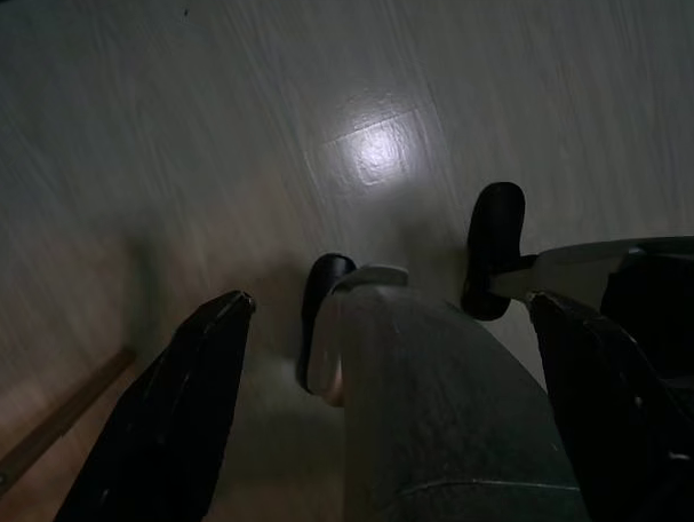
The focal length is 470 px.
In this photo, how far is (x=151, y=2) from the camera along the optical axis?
0.555 metres

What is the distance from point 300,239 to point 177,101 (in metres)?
0.226

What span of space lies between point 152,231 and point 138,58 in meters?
0.208

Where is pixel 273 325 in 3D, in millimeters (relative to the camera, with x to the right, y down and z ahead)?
(-96, 85, 618)

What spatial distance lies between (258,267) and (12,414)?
14.63 inches

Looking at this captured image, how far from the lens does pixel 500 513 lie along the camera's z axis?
0.108m

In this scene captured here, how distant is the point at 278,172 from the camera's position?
59.6 centimetres

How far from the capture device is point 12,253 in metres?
0.590

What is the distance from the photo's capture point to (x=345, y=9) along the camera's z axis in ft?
1.880

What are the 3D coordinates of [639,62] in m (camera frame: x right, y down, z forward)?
(0.395, -0.268, 0.616)

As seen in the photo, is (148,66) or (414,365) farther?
(148,66)

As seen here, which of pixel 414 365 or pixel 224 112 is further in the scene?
pixel 224 112

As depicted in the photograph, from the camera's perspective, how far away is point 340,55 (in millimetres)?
581

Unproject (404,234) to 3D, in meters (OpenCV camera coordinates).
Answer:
(0.076, -0.036, 0.620)

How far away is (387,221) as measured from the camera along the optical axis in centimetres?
61.6

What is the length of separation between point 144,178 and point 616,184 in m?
0.629

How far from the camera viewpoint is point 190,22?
1.840 feet

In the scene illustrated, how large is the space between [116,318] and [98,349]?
1.84 inches

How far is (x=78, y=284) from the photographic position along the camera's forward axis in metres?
0.598

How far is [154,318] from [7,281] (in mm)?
186
